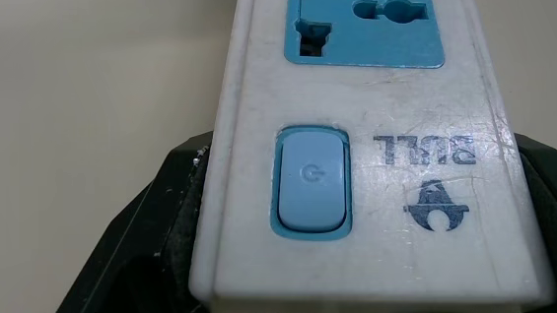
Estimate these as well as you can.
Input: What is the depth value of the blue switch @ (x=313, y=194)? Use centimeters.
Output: 6
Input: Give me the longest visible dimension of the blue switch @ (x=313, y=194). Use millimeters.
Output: 18
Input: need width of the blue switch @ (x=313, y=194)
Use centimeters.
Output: 1
